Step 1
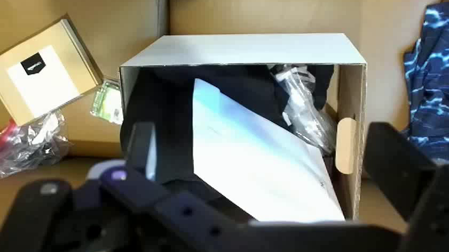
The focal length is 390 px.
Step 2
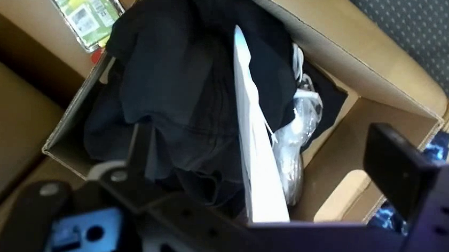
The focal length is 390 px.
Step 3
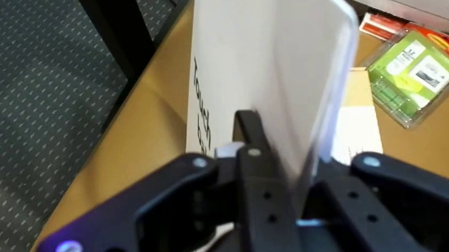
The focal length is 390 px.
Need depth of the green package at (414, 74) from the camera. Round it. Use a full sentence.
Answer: The depth of the green package at (414, 74) is 51 cm.
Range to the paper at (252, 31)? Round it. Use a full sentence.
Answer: The paper at (252, 31) lies at roughly 15 cm from the camera.
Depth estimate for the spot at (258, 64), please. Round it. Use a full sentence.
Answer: In this image, the depth of the spot at (258, 64) is roughly 14 cm.
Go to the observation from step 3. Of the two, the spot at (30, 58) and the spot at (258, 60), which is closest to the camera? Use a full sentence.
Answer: Of the spot at (30, 58) and the spot at (258, 60), the lower depth value goes to the spot at (258, 60).
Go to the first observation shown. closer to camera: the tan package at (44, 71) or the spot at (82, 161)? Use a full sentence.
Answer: Checking the tan package at (44, 71) against the spot at (82, 161), the one with less depth is the tan package at (44, 71).
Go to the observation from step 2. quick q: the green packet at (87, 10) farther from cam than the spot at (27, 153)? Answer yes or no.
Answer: yes
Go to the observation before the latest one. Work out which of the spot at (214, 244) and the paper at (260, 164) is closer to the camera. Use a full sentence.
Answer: In the comparison between the spot at (214, 244) and the paper at (260, 164), the closer to the camera is the spot at (214, 244).
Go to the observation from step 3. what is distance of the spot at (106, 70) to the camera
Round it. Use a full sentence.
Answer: From the lens, the spot at (106, 70) is about 109 cm away.
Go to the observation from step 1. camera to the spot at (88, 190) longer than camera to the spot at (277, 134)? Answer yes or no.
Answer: no
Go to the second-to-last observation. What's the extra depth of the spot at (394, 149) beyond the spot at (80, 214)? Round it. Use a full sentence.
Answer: The depth gap between the spot at (80, 214) and the farther spot at (394, 149) is 4 cm.
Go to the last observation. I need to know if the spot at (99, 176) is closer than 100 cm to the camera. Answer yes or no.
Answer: yes
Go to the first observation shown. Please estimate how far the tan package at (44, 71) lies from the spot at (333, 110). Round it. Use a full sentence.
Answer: From the tan package at (44, 71) to the spot at (333, 110) it is 65 cm.
